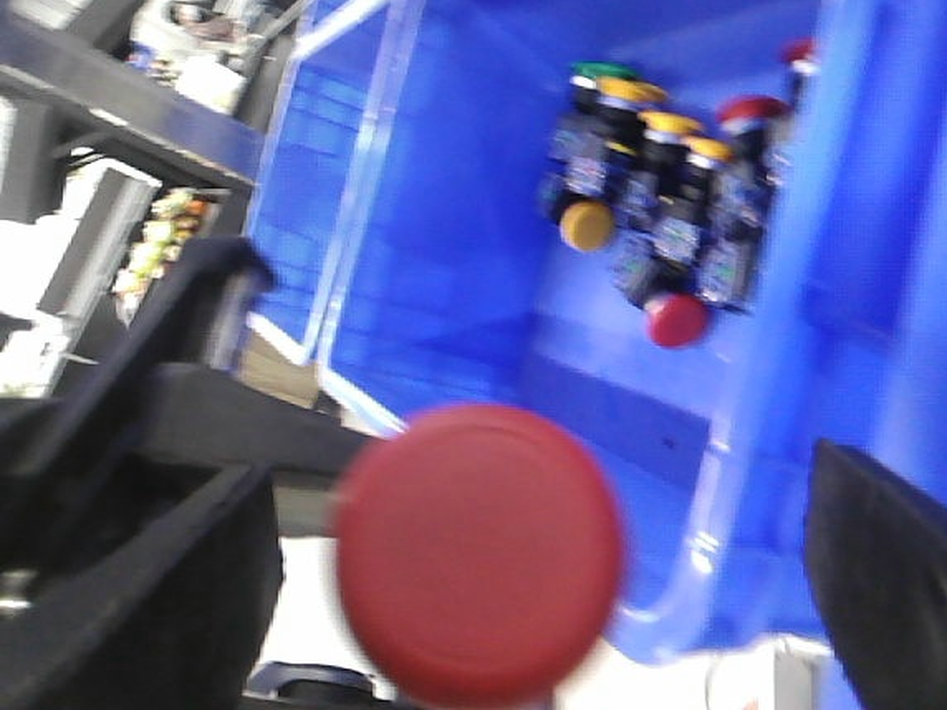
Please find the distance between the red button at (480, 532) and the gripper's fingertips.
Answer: 17 mm
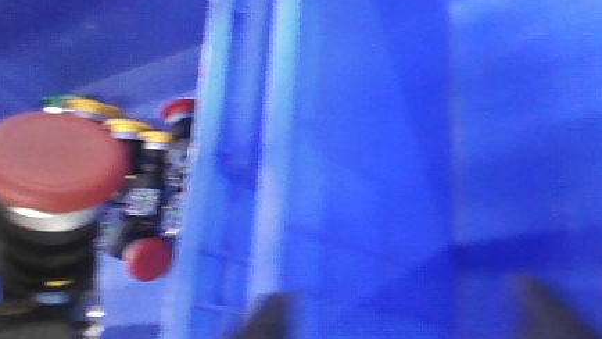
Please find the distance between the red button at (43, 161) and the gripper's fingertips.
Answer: 121 mm
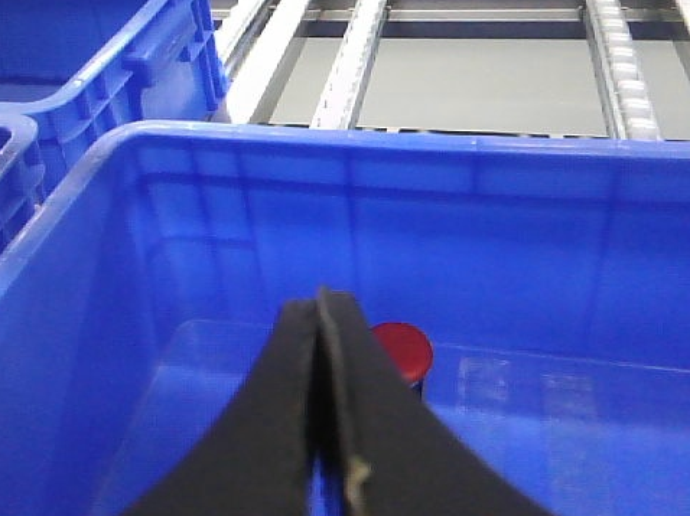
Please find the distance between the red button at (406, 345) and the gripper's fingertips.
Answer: 275 mm
